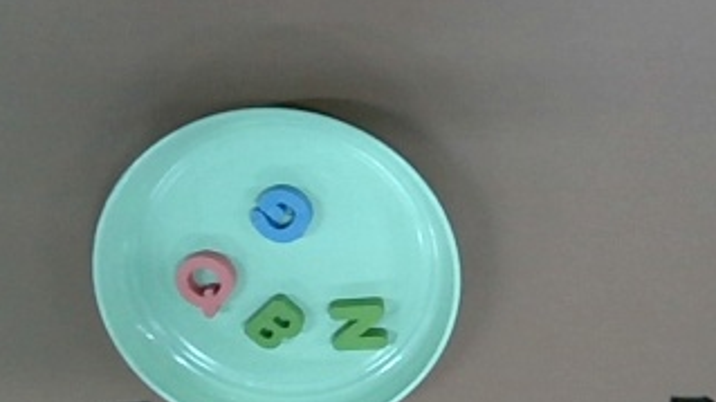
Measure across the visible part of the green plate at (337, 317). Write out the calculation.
Actual size ≈ 19.6 cm
Edge pixels: (95, 272), (459, 272)
Size in the image = 459 - 95 = 364 px
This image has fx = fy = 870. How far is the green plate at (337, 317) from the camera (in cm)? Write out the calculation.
Distance = focal length · actual size / size in the image = 870 · 19.6 / 364 = 46.8 cm
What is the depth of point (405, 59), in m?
0.464
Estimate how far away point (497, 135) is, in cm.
47.7
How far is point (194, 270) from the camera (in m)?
0.490
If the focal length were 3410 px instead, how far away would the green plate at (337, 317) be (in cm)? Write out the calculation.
Distance = focal length · actual size / size in the image = 3410 · 19.6 / 364 = 183.6 cm
